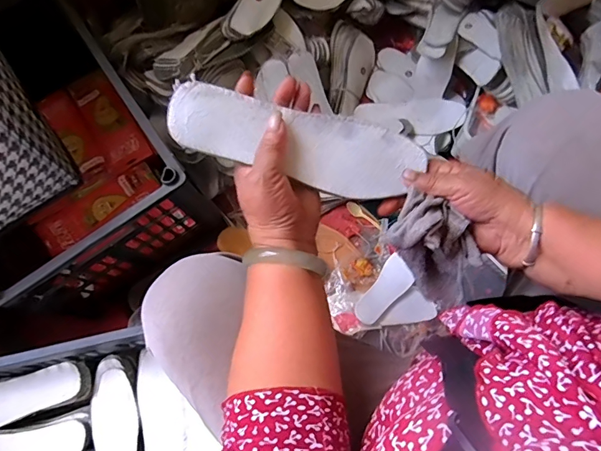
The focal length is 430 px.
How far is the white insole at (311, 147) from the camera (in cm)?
37.4
